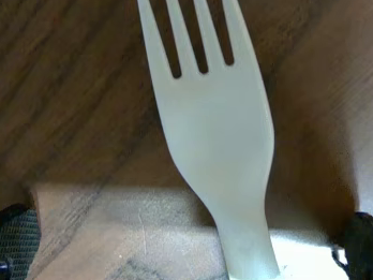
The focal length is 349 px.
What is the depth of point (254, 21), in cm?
8.2
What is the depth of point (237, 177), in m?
0.091
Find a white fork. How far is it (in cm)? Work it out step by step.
Location: (207, 121)
Edges: (167, 143), (272, 116)
Apparent span = √((272 - 167)² + (143 - 116)²) = 108 px
Real span ≈ 2.7 cm
Distance from the camera = focal length × real span / apparent span = 349 × 2.7 / 108 = 8.7 cm
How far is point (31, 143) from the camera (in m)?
0.091
